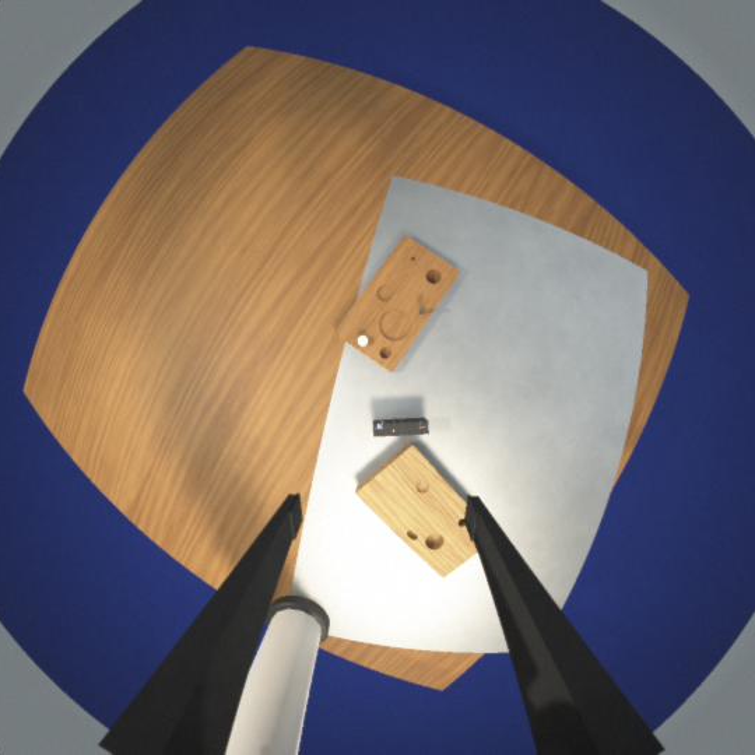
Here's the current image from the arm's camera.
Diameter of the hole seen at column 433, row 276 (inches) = 0.7
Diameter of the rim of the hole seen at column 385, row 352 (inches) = 0.5
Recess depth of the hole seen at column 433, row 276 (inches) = 0.5
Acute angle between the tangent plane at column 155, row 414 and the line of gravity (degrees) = 90
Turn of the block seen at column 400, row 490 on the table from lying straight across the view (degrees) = 49
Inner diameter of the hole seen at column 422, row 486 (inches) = 0.6
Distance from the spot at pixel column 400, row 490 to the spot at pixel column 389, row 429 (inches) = 2.8
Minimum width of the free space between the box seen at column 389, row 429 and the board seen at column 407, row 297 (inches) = 2.1
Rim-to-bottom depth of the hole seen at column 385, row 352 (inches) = 0.3
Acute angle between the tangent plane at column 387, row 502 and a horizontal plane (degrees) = 0
